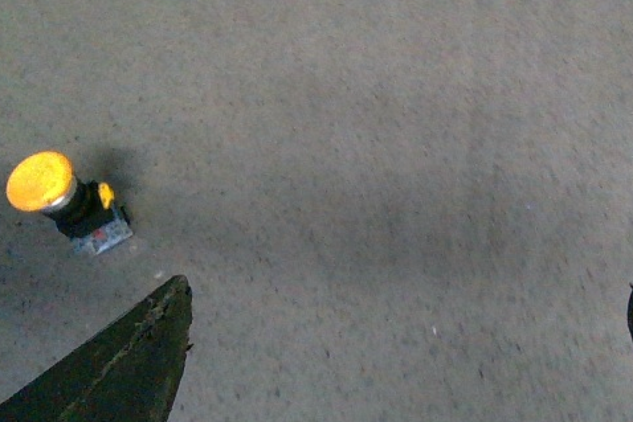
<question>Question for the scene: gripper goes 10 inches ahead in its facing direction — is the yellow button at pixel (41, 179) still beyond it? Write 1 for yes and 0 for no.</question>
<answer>0</answer>
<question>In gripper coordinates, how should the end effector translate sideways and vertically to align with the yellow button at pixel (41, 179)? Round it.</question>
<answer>0.20 metres left, 0.08 metres down</answer>
